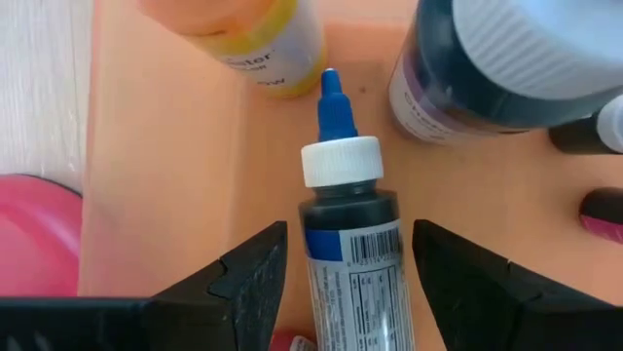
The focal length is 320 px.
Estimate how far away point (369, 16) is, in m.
0.122
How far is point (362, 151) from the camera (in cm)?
9.4
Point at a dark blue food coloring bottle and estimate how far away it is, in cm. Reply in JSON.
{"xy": [350, 254], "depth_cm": 9.0}
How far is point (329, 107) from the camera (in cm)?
9.8
